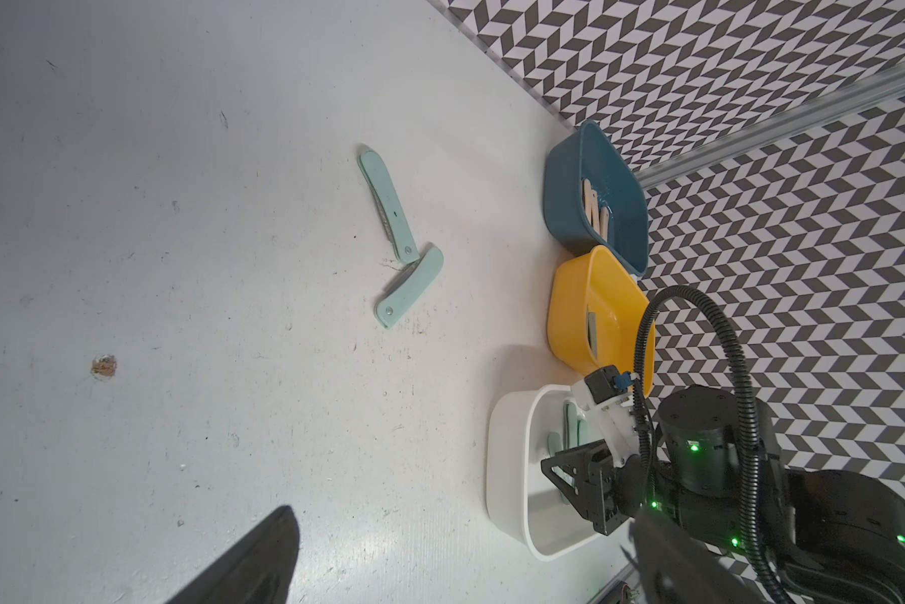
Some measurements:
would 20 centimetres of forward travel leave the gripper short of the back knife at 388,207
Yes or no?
yes
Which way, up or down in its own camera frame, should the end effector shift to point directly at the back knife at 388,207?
up
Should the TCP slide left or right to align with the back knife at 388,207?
left
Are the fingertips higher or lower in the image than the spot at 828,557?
higher
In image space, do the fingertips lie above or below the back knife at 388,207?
below
